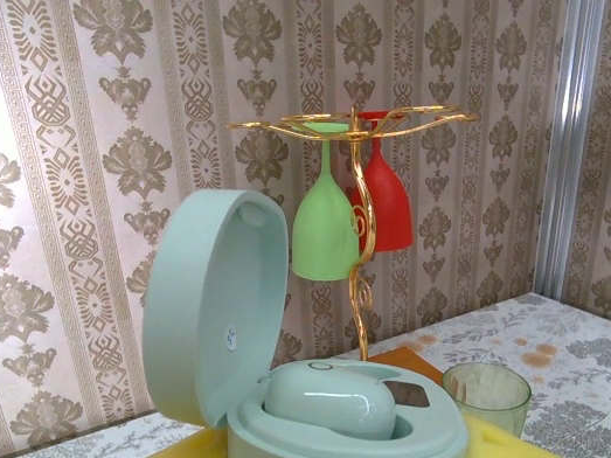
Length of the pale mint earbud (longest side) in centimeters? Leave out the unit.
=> 2.0
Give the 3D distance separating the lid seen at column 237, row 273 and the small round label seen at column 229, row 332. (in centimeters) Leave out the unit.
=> 1.1
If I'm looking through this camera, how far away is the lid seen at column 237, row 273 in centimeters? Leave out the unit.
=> 8.7
